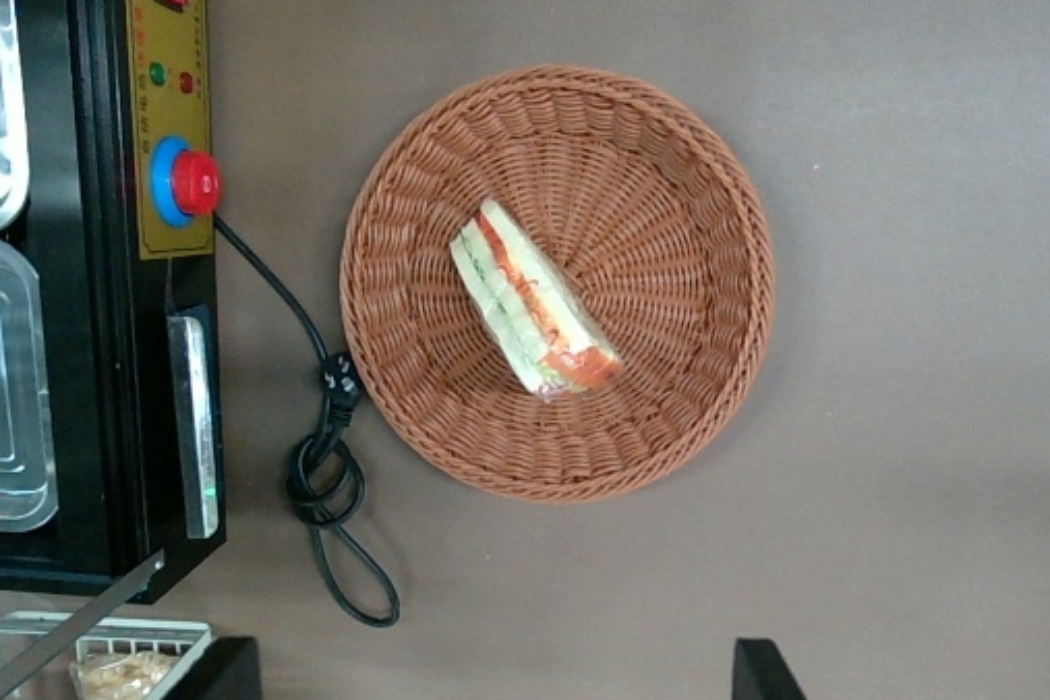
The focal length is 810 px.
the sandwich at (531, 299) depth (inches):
19.5
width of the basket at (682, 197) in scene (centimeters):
29.2
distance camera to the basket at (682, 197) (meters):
0.560
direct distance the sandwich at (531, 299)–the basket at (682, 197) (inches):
5.7
